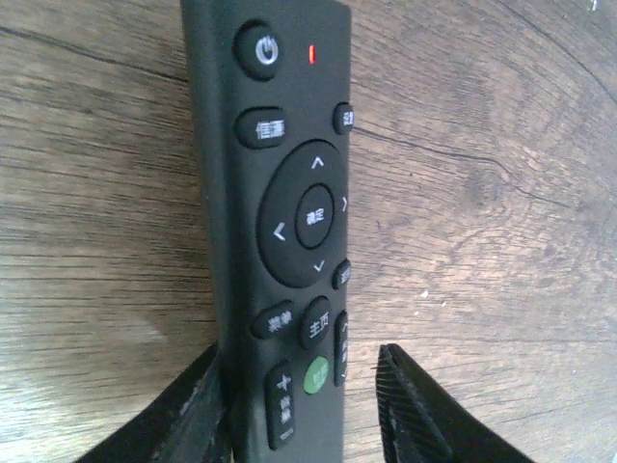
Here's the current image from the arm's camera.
**Question:** How far across, left or right, is the remote control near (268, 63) from the jaws? Use a full sentence.
**Answer:** The TCP must translate sideways to align with the remote control, by 7 mm left.

**Question:** In this picture, how far from the camera is the remote control? Use a full sentence.
**Answer:** The estimated depth of the remote control from the camera is 59 mm.

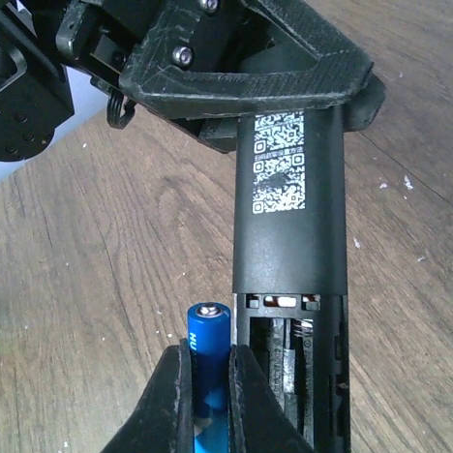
**Question:** How far across, left or right, is the blue battery from the jaws? Use a full sentence.
**Answer:** The TCP must translate sideways to align with the blue battery, by 4 mm left.

**Question:** In this picture, how far from the camera is the blue battery? Use a full sentence.
**Answer:** The estimated depth of the blue battery from the camera is 86 mm.

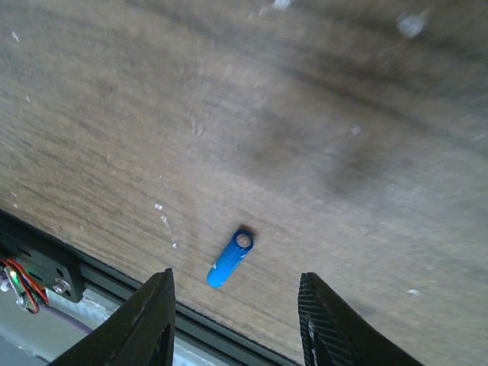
**Question:** How far across, left or right, is the blue battery from the jaws? Use a full sentence.
**Answer:** The TCP must translate sideways to align with the blue battery, by 3 mm left.

**Question:** In this picture, how far from the camera is the blue battery? Use a full sentence.
**Answer:** The estimated depth of the blue battery from the camera is 134 mm.

